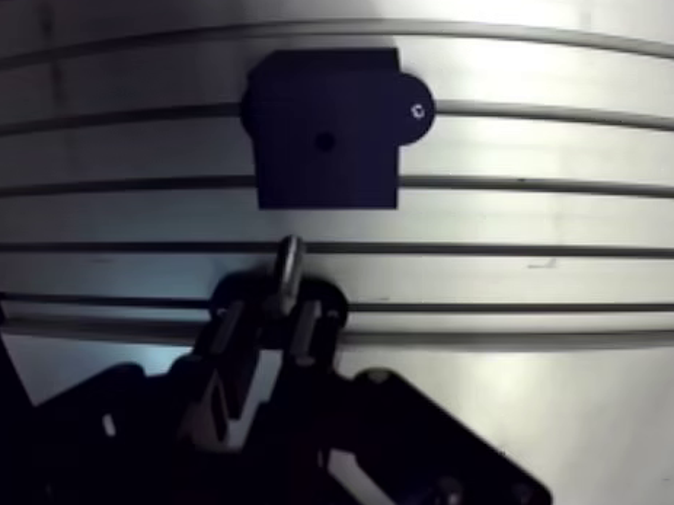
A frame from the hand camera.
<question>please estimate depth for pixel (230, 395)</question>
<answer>147mm.</answer>
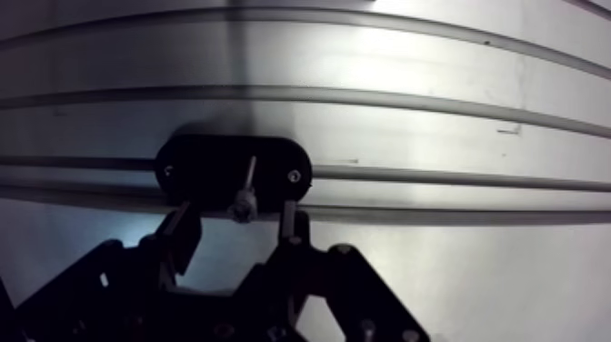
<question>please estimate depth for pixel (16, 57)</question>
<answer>196mm.</answer>
